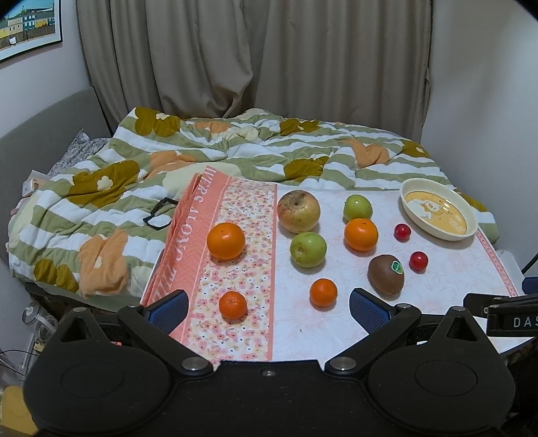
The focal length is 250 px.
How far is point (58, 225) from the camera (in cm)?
65.6
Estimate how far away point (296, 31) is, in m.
1.081
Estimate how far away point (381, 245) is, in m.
0.407
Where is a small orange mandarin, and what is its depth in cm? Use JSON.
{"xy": [323, 291], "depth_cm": 31.1}
